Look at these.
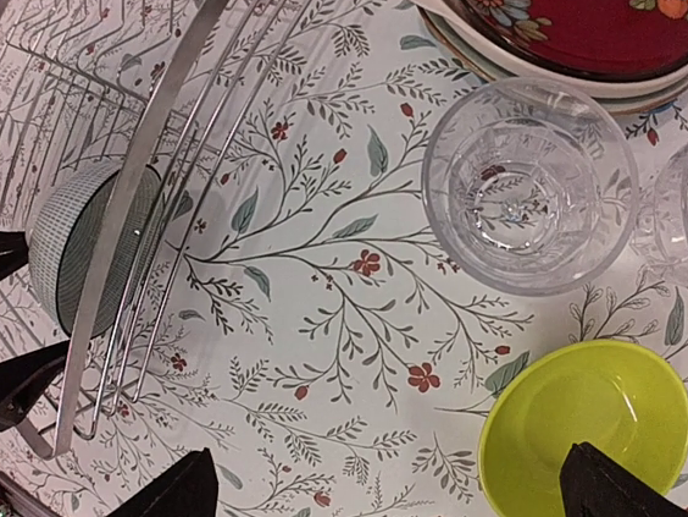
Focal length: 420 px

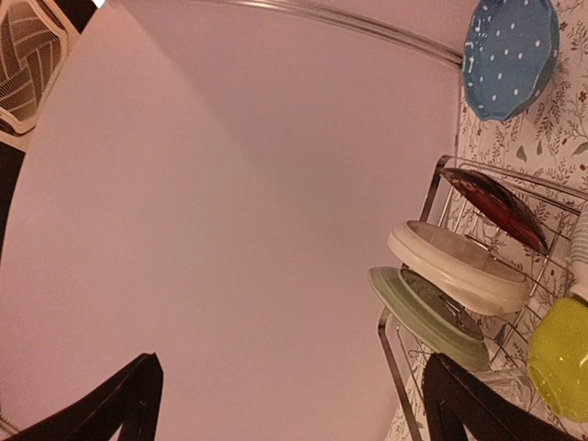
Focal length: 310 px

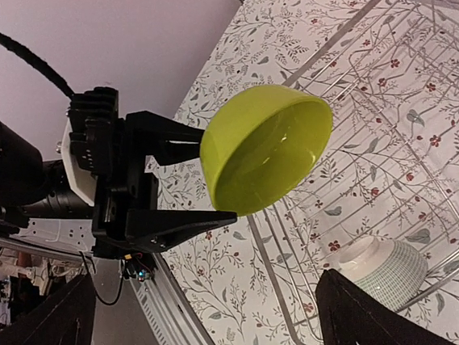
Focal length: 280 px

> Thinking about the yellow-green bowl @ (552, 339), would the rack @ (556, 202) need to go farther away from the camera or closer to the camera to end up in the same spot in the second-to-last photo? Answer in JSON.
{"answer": "closer"}
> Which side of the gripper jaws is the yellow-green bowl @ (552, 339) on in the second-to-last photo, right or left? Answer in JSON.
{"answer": "right"}
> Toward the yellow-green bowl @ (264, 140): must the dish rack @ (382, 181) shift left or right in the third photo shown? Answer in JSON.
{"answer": "left"}
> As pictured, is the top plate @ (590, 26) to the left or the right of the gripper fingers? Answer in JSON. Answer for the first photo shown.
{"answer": "right"}
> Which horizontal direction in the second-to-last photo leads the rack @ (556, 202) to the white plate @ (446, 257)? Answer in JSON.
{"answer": "left"}
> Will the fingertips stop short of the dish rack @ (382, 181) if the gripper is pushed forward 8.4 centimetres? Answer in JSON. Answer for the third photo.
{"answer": true}
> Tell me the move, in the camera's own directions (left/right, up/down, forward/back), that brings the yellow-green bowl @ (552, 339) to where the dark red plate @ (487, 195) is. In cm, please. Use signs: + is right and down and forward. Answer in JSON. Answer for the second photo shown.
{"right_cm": -1.2, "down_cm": -11.1, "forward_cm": 8.9}
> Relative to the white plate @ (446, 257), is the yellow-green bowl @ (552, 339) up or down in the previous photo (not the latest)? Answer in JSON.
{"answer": "down"}
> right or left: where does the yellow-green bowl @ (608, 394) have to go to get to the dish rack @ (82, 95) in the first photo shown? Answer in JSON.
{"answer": "left"}
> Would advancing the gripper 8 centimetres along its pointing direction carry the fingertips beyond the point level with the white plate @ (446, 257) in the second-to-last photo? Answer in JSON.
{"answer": false}
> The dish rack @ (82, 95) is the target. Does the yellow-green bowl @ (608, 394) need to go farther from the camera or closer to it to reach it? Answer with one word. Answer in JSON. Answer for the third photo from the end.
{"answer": "farther"}
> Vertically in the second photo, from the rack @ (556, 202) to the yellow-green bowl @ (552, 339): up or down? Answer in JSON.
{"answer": "down"}
